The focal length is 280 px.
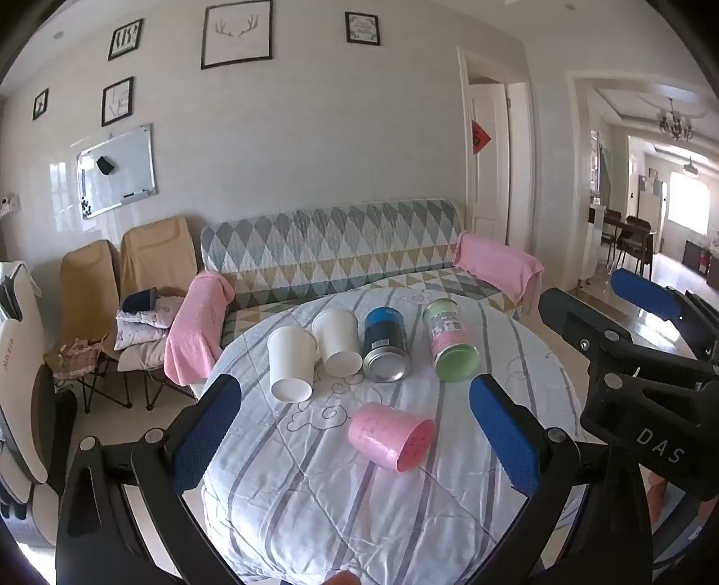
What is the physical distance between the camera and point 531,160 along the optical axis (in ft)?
6.438

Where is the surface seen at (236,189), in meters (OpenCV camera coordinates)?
(-0.637, -0.581, 1.336)

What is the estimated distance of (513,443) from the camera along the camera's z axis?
0.068 metres

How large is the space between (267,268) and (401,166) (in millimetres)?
1039

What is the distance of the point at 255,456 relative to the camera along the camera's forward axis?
252 mm

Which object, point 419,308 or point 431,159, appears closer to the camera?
point 419,308

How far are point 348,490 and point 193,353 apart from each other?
2.558 feet

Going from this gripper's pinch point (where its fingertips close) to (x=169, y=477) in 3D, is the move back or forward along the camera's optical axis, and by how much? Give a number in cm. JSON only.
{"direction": "back", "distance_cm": 8.3}

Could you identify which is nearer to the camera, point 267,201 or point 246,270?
point 246,270

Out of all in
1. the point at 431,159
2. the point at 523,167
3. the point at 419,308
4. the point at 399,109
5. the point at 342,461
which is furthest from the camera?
the point at 523,167

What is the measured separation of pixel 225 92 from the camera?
1093 mm

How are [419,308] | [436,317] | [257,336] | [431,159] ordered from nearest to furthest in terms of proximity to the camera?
[436,317], [257,336], [419,308], [431,159]

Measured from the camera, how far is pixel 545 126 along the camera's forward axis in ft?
5.686

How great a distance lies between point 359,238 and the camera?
1.486 metres

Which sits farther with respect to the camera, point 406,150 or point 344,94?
point 406,150

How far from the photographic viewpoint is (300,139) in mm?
1346

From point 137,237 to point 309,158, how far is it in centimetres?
108.5

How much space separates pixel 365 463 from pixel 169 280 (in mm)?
1464

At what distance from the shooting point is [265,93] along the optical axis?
1.173m

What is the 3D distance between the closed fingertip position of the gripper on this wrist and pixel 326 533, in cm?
17.8

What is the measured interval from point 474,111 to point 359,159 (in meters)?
1.752

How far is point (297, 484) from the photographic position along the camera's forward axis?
22.3 centimetres

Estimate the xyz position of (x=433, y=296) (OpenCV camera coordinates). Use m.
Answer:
(0.173, 0.000, 0.580)

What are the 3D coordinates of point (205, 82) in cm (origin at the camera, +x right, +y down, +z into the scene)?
(-82.0, -118.6, 102.0)

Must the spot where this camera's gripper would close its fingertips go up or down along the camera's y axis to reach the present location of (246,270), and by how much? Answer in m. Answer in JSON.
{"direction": "up", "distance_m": 0.166}

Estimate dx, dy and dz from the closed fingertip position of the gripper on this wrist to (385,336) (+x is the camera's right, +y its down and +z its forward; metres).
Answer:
(0.042, 0.018, 0.229)

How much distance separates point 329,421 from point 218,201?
55.67 inches
